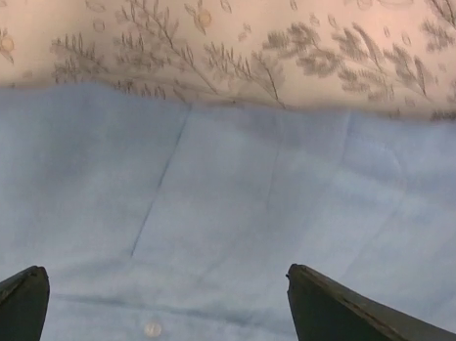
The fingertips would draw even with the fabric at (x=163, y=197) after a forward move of 10.3 cm.
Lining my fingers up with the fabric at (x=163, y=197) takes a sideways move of 0.3 cm to the left.
